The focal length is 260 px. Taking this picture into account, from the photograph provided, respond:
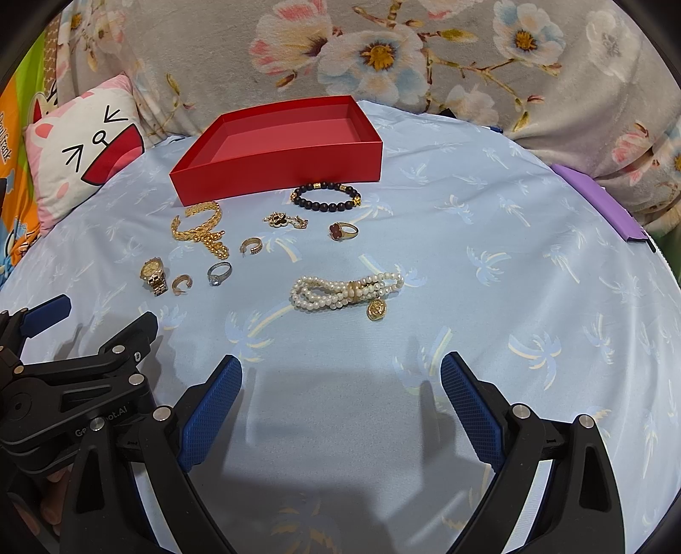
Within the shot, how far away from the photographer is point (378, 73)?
1.301 ft

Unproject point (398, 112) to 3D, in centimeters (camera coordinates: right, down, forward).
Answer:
(10.9, -33.7, 42.4)

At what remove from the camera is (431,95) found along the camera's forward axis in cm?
42.4

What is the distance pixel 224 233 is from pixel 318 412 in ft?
0.589

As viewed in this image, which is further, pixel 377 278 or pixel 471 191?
pixel 471 191

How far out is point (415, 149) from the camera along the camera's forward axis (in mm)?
342

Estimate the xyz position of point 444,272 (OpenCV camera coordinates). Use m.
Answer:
(0.076, -0.011, 0.184)

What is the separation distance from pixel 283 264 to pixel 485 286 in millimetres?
151

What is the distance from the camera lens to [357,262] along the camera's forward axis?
0.631ft

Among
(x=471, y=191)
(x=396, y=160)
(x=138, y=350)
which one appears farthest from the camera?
(x=396, y=160)

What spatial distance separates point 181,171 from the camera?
9.14 inches

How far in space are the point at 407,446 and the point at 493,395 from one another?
5.4cm

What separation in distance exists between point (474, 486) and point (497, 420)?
0.204ft

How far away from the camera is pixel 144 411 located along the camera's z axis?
0.246 ft

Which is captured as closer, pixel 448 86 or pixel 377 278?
pixel 377 278

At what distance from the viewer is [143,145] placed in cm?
44.1

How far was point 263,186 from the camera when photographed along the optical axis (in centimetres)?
26.8

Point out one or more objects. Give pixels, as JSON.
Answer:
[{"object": "knotted pearl strand", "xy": [344, 291]}]
